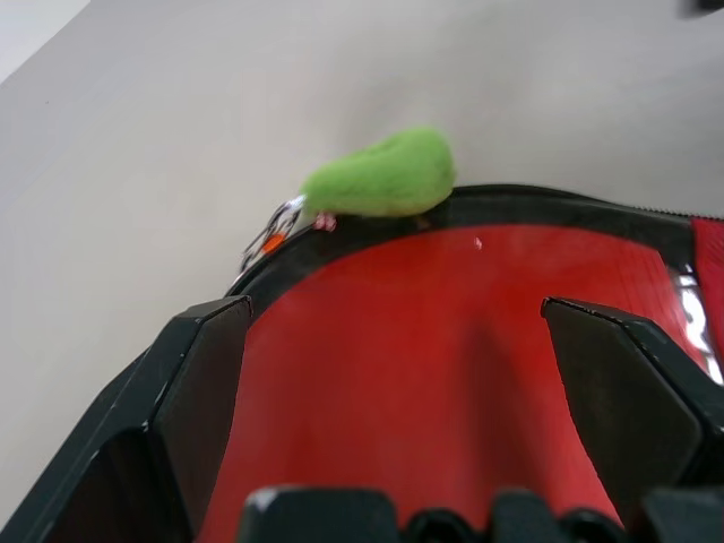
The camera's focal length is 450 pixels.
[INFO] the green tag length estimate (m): 0.06
